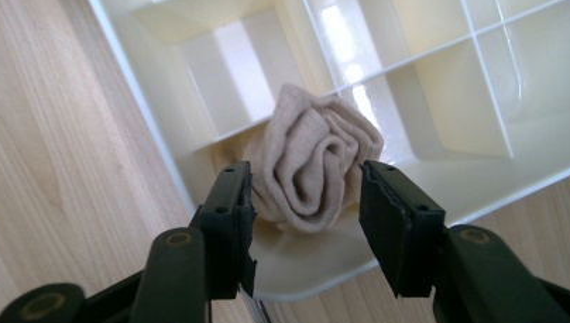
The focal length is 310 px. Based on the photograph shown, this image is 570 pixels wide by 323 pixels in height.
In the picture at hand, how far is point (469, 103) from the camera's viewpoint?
0.15 metres

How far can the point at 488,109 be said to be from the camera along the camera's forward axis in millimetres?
138

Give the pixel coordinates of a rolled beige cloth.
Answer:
(313,167)

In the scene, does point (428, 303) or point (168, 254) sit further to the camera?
point (428, 303)

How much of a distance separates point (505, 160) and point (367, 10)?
0.342ft

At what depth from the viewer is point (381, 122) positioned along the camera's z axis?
179 mm

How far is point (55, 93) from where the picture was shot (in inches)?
6.27

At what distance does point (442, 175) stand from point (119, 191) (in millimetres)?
171

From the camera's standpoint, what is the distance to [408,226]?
0.07 m

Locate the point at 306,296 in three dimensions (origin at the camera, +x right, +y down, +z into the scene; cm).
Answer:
(0.7, 4.4, 10.0)

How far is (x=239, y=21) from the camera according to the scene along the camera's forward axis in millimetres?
165

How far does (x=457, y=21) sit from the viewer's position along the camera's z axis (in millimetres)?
135

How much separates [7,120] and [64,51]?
0.154 feet

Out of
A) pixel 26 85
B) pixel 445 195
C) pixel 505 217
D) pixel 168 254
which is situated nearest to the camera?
pixel 168 254

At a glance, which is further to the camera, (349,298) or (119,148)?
(349,298)

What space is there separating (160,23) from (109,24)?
0.164 feet

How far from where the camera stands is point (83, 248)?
168mm

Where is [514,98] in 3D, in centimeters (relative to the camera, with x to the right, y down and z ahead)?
(13.5, -3.7, 18.2)
